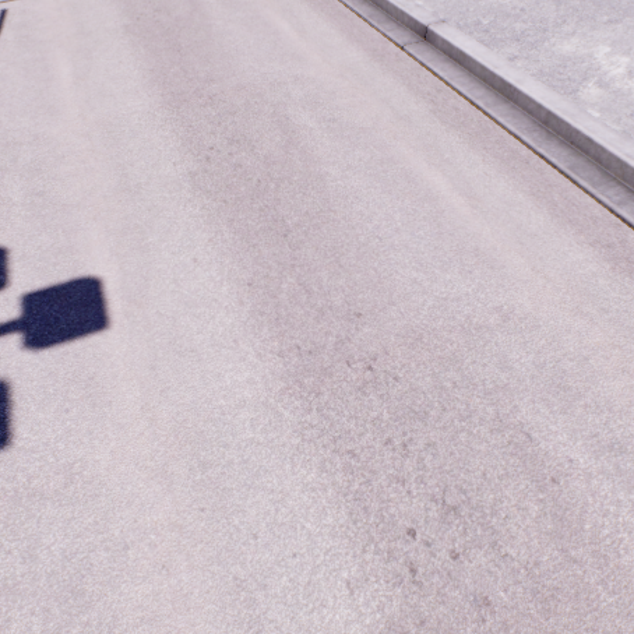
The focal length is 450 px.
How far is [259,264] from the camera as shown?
14.7ft

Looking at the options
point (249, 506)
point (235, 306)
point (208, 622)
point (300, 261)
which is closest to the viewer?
point (208, 622)

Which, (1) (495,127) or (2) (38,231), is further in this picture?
(1) (495,127)

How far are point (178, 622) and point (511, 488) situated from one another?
2.35 m

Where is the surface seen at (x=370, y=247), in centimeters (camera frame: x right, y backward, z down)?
(54, -462, -69)

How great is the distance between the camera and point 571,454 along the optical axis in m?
3.25

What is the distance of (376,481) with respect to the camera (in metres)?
3.13

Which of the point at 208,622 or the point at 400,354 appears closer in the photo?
the point at 208,622

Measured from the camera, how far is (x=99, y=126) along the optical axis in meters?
6.18

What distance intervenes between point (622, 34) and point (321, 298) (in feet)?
23.5

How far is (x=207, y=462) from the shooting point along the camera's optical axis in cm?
321

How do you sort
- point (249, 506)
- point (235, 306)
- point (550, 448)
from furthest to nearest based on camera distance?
point (235, 306)
point (550, 448)
point (249, 506)

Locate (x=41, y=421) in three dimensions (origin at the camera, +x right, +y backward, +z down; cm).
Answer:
(-219, -342, 83)

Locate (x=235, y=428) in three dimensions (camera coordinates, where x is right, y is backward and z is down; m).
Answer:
(-0.64, -3.38, 0.86)

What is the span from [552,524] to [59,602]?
3.21 metres

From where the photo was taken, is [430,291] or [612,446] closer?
[612,446]

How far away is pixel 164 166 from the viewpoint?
556 centimetres

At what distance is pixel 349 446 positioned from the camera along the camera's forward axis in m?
3.29

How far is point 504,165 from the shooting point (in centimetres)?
548

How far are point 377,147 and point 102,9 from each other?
23.0 ft

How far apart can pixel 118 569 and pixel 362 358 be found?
2.34 m

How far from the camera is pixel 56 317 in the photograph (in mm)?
4073

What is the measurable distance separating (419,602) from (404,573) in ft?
0.58
